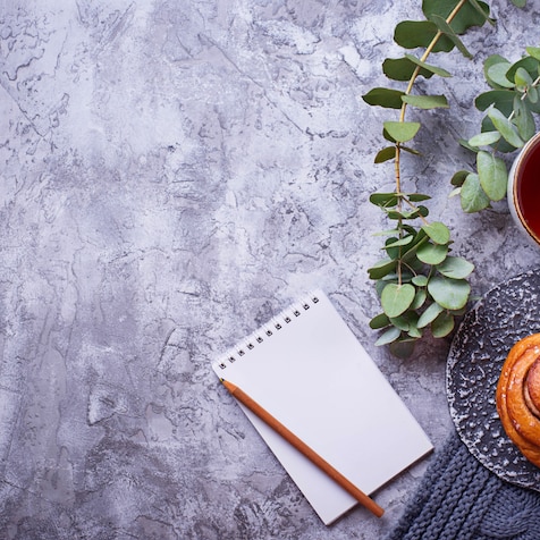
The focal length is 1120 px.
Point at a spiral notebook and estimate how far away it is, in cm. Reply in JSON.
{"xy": [325, 402], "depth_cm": 88.4}
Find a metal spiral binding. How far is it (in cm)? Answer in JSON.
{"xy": [271, 328], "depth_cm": 88.6}
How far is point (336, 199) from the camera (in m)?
0.890
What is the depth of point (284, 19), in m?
0.894
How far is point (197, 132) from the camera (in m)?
0.896
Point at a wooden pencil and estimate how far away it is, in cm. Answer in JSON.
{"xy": [303, 448], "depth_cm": 87.6}
